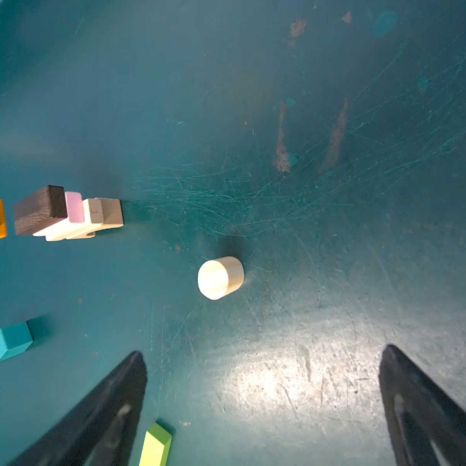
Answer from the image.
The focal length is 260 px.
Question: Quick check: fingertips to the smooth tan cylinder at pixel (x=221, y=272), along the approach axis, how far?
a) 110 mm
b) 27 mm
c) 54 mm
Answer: a

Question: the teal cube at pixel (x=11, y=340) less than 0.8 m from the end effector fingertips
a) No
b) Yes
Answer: b

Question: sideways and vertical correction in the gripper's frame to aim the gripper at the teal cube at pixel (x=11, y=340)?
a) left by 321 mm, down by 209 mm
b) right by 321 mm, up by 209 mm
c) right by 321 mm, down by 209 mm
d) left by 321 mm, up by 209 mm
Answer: a

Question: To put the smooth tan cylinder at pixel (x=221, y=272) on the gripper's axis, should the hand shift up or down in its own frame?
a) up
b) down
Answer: b

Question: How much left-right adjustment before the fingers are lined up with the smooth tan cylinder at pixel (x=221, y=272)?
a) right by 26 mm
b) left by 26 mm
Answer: b

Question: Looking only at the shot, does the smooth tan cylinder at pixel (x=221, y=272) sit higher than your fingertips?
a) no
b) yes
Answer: b

